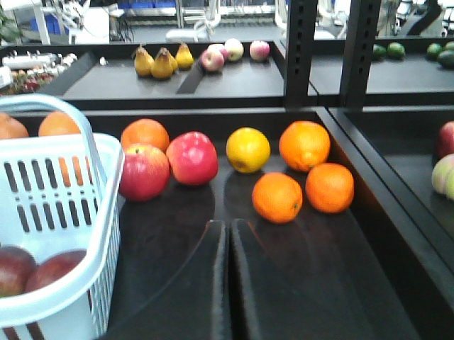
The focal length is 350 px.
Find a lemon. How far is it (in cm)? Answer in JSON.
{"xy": [248, 149], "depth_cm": 62.8}
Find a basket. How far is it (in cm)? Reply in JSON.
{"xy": [50, 217], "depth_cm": 49.8}
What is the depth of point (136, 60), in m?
1.264
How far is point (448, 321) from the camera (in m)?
0.324
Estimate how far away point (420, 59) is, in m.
1.419
